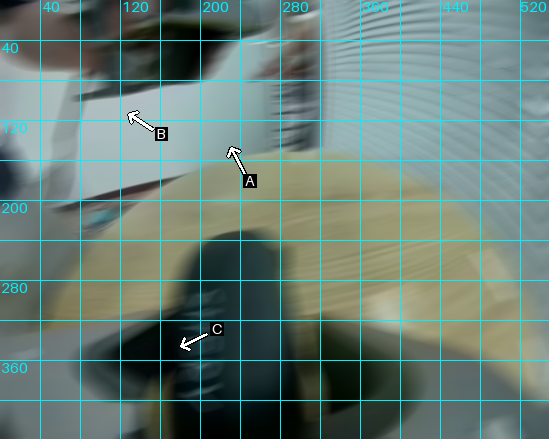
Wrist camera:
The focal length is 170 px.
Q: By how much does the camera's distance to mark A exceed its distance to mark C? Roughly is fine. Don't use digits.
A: One hundred fifty-one centimetres.
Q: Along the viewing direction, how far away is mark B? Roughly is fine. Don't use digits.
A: One hundred twenty centimetres.
